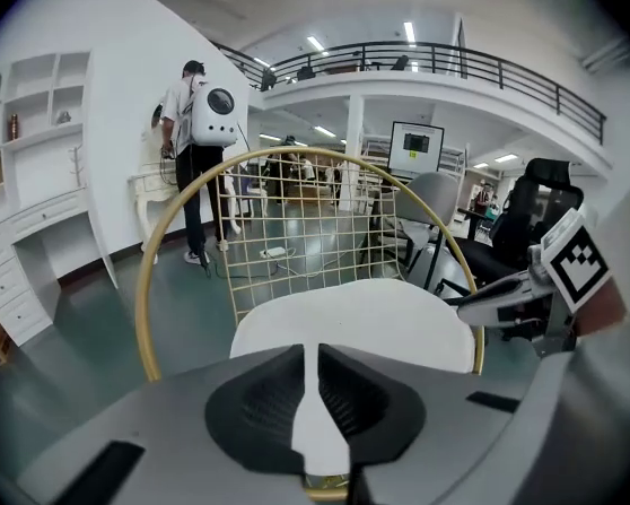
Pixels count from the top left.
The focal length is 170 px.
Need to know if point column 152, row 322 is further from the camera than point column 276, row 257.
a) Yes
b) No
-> b
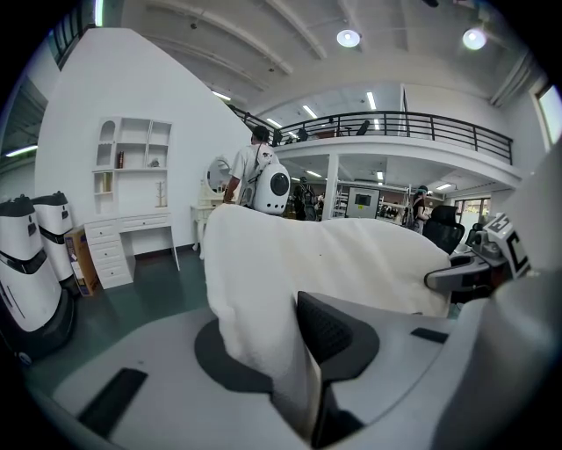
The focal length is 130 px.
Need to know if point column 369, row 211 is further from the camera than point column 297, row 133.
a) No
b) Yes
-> a
